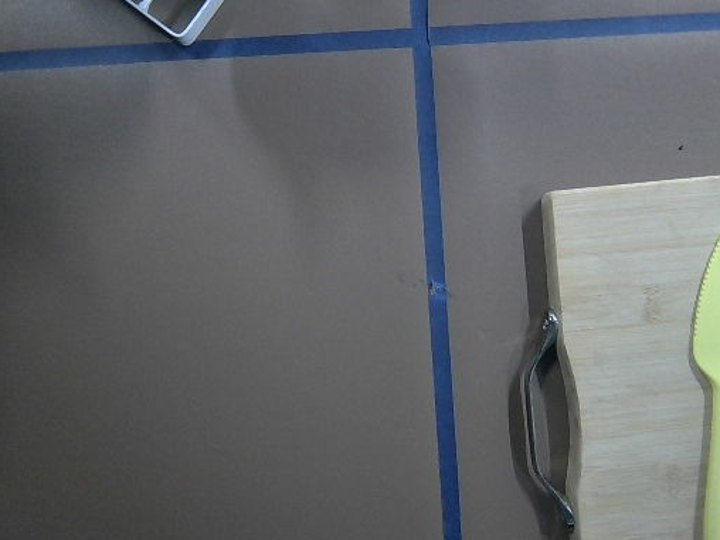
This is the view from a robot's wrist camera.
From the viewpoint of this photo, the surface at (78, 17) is 345 mm away.
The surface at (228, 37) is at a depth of 346 mm.
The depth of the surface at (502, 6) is 347 mm.
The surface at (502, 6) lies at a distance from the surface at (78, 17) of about 218 mm.
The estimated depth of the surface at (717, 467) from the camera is 328 mm.
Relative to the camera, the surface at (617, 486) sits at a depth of 330 mm.
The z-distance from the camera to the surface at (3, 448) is 341 mm.
